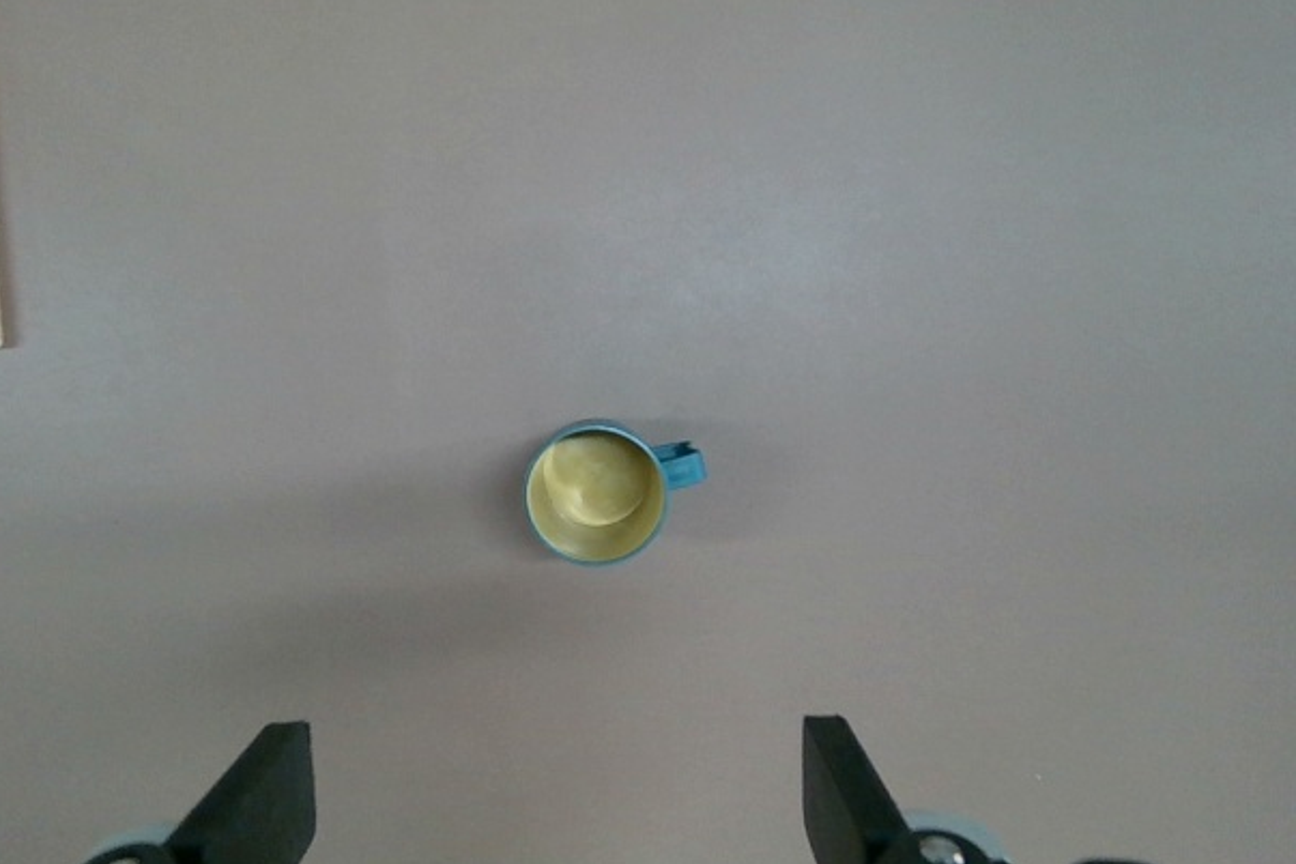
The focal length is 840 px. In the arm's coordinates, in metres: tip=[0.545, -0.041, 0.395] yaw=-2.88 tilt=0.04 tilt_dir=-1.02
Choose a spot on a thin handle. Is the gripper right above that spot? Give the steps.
Thin handle: at (682, 461)
Going straight down, the gripper lands at: (598, 473)
Error right in the picture ~ 0.055 m
Error up in the picture ~ 0.009 m
Picture right, in the arm's axes = (cos(yaw), sin(yaw)) = (cos(-2.88), sin(-2.88)) = (-0.966, -0.259)
Picture up, in the arm's axes = (-sin(yaw), cos(yaw)) = (0.259, -0.966)
Move = error right * picture right + error up * picture up = 0.055 * (-0.966, -0.259) + 0.009 * (0.259, -0.966) = (-0.051, -0.023) m
Goal = tip + move = (0.545, -0.041) + (-0.051, -0.023) = (0.494, -0.064) m
Distance to move = sqrt((-0.051)**2 + (-0.023)**2) = 0.056 m
Lined up (within 0.02 m)? 0.056 >= 0.02, so no
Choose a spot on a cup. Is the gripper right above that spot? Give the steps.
Cup: at (596, 497)
Going straight down, the gripper lands at: (598, 473)
Error right in the picture ~ -0.001 m
Error up in the picture ~ -0.016 m
Picture right, in the arm's axes = (cos(yaw), sin(yaw)) = (cos(-2.88), sin(-2.88)) = (-0.966, -0.259)
Picture up, in the arm's axes = (-sin(yaw), cos(yaw)) = (0.259, -0.966)
Move = error right * picture right + error up * picture up = -0.001 * (-0.966, -0.259) + (-0.016) * (0.259, -0.966) = (-0.003, 0.016) m
Goal = tip + move = (0.545, -0.041) + (-0.003, 0.016) = (0.542, -0.025) m
Distance to move = sqrt((-0.003)**2 + 0.016**2) = 0.016 m
Lined up (within 0.02 m)? 0.016 < 0.02, so yes
